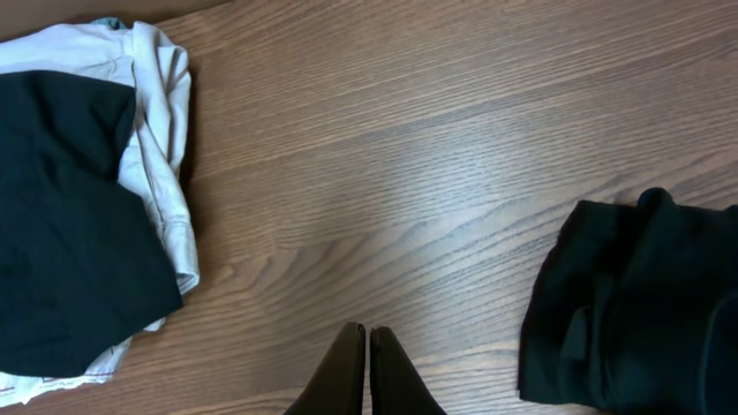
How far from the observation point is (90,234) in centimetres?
23.6

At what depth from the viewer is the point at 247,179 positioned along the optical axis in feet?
1.17

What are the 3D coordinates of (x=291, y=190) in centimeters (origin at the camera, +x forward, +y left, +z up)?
(35.3, 7.4, 1.7)

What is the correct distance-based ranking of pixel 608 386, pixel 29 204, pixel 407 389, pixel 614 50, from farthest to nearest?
pixel 614 50, pixel 608 386, pixel 29 204, pixel 407 389

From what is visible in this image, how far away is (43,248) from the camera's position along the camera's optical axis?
0.23m

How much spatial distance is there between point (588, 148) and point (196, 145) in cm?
36.6

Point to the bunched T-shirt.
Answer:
(630,311)

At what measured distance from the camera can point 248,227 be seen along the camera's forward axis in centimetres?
35.5

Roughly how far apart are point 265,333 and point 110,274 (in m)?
0.15

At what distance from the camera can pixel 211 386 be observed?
13.72 inches

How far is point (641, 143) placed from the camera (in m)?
0.33

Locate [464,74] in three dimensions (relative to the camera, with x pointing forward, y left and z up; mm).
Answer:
(346, -87, 124)

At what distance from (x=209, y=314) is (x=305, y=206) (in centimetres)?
13.6

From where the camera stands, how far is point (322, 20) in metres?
0.36

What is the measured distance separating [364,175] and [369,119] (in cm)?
5.3

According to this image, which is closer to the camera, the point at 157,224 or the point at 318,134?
the point at 157,224

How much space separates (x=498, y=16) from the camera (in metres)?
0.35

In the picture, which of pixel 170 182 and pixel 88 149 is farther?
pixel 170 182
